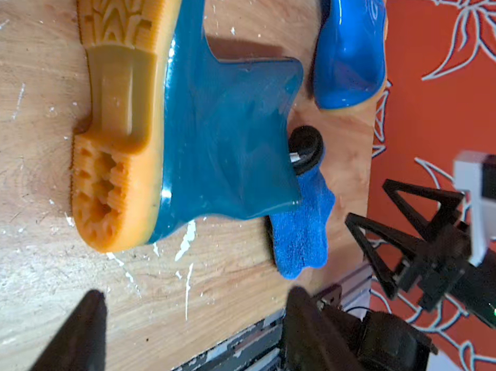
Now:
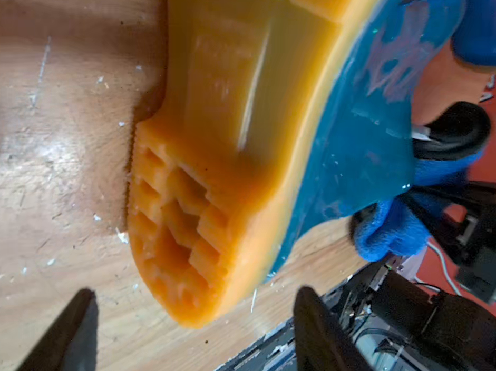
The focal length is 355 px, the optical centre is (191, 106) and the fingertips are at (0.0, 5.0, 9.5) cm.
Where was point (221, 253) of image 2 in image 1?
[122, 186]
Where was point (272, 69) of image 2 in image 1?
[136, 85]
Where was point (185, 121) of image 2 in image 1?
[102, 127]
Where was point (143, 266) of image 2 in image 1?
[83, 229]
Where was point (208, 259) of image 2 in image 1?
[116, 193]
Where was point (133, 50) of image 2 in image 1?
[71, 93]
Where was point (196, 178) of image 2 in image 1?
[108, 151]
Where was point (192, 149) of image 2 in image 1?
[105, 138]
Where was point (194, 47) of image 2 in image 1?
[102, 84]
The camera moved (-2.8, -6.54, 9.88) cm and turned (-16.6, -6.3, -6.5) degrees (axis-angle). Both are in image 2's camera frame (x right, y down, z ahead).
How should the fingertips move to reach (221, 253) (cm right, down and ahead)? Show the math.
Match in image 1: (122, 186)
Lens distortion: small
Corrected for the turn = (122, 186) rotated by (16.6, 6.3, 6.5) degrees = (160, 76)
Disparity in y = 76 - 253 = -177 px
Pixels from centre = 76 - 106 = -30 px
Depth = (focal length × move down - pixels from centre × move ahead) / disparity = (355 × (-6.54) - (-30) × 9.88) / (-177) = (-2321.7 - (-296.4)) / (-177) = -2025.3 / (-177) = 11.4 cm
Right of the camera ≈ 1.0 cm
Down from the camera ≈ 4.4 cm
From the fingertips = (right, down, depth) - fingertips = (1.0, 4.4, 11.4) - (0.0, 5.0, 9.5) = (1.0, -0.6, 1.9) cm
Is that point where the fingertips would close? no
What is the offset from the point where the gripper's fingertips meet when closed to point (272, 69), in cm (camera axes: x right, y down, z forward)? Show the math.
Match in image 1: (136, 85)
Lens distortion: small
Corrected for the turn = (136, 85) rotated by (16.6, 6.3, 6.5) degrees = (182, -26)
Disparity in y = -26 - 69 = -95 px
Pixels from centre = -26 - 106 = -132 px
Depth = (focal length × move down - pixels from centre × move ahead) / disparity = (355 × (-6.54) - (-132) × 9.88) / (-95) = (-2321.7 - (-1304.16)) / (-95) = -1017.54 / (-95) = 10.7 cm
Right of the camera = (x - centre x) × depth / focal length = (272 - 191) × 10.7 / 355 = 2.4 cm
Down from the camera = (y - centre y) × depth / focal length = (69 - 106) × 10.7 / 355 = -1.1 cm
From the fingertips = (right, down, depth) - fingertips = (2.4, -1.1, 10.7) - (0.0, 5.0, 9.5) = (2.4, -6.1, 1.2) cm
Is that point where the fingertips would close? no
